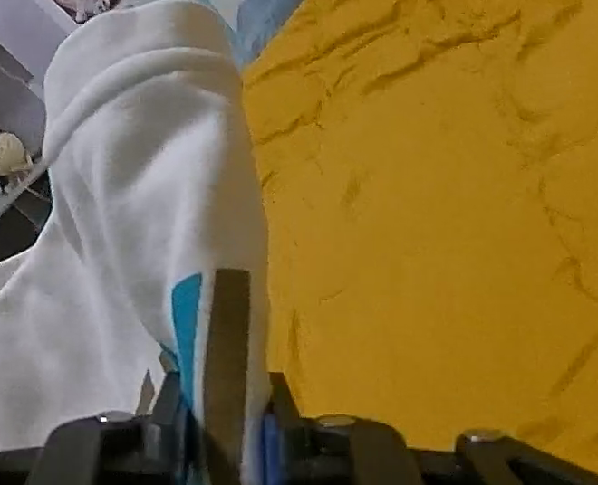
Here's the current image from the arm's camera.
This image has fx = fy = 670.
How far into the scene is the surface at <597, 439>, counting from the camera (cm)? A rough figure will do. 36 cm
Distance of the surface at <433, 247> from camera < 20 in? Nope
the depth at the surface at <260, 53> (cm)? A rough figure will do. 138 cm
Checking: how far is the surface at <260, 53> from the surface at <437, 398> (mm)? 1039 mm
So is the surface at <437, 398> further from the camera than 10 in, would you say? Yep
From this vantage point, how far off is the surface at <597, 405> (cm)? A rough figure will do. 38 cm
